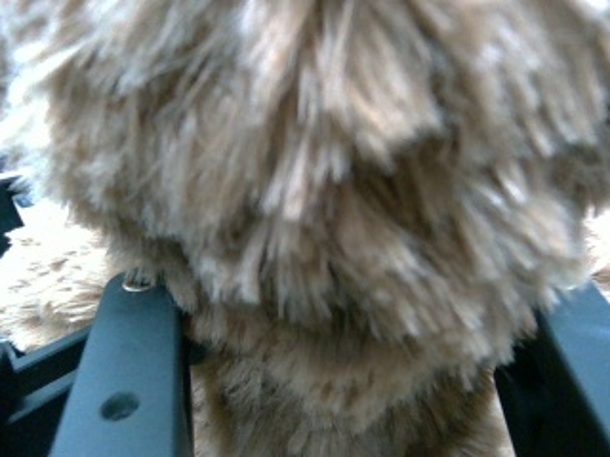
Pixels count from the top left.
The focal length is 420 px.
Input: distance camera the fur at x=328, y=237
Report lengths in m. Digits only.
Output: 0.054
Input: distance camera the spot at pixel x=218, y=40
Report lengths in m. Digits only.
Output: 0.049
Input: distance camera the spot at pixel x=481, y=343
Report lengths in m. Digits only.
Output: 0.061
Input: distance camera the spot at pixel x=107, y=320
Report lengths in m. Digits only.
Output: 0.068
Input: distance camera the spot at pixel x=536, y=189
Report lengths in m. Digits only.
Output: 0.054
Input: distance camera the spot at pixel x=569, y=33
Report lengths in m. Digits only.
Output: 0.048
